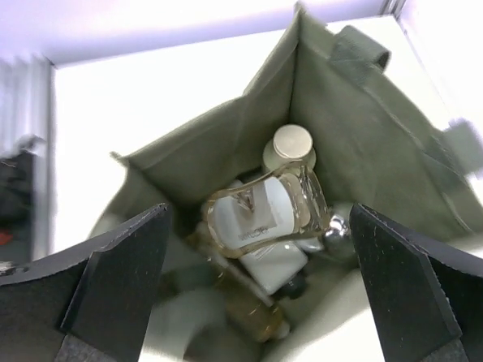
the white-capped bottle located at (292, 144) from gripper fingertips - 10.5 in
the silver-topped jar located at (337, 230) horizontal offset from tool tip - right: 3.8 in
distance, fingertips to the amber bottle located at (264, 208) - 9.1 in
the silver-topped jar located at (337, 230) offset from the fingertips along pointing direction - 4.7 in
